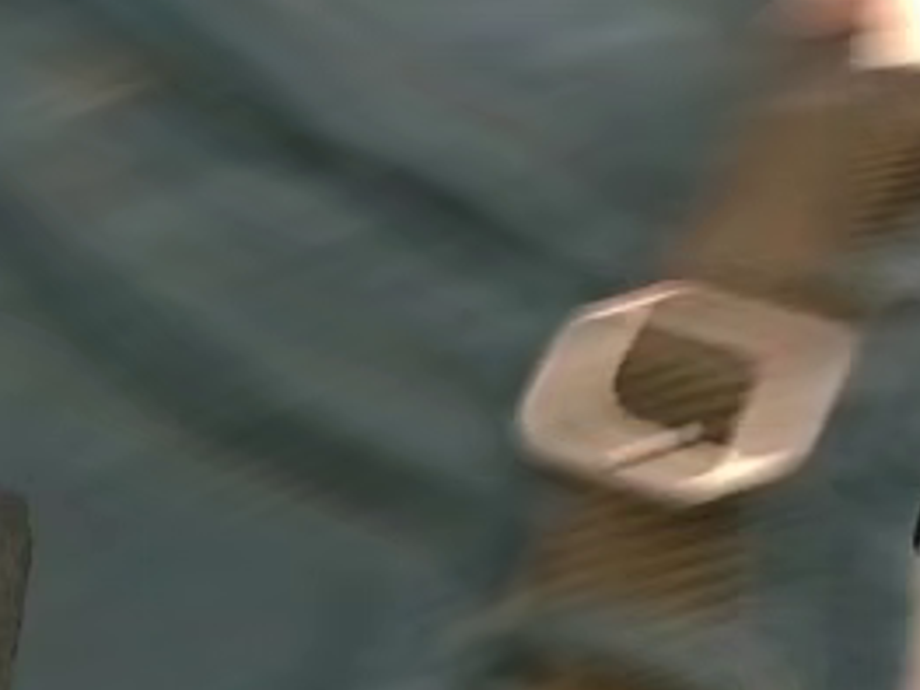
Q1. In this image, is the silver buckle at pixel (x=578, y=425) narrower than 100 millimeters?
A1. Yep.

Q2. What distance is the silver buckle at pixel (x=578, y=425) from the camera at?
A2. It's about 25.4 centimeters away.

